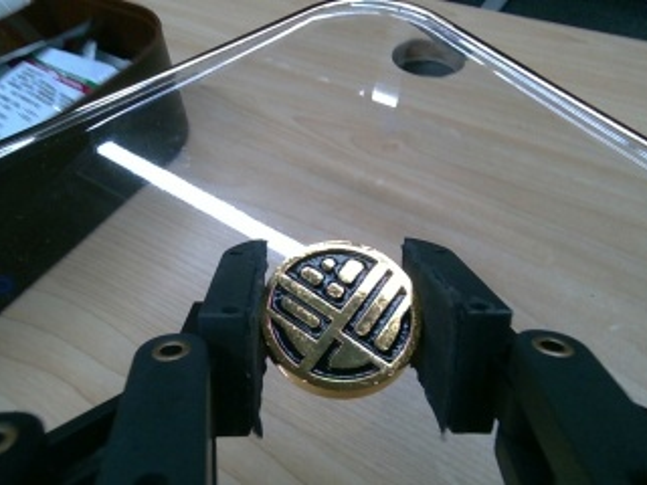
what's the real distance pixel (61, 298) to pixel (466, 395)
Round it. Say it as you would aloud.
Nineteen centimetres.
Along the viewing direction, how far away is pixel (243, 211)? Round it. Say it as you would aloud.
Twenty-three centimetres.
Is distance camera to pixel (524, 158) smaller than 10 centimetres? Return a boolean.
False
Need depth of pixel (645, 182) from the camera. Round it. Say it as you would aloud.
Twenty-four centimetres.
In this picture, how far from the camera is pixel (61, 298)? Round it. Say it as you would aloud.
Nineteen centimetres.
how far apart pixel (645, 182) and pixel (524, 158)
Round it. Say it as you would aloud.
Six centimetres.
I want the one farther from the camera, pixel (431, 172) or pixel (466, 395).
Pixel (431, 172).
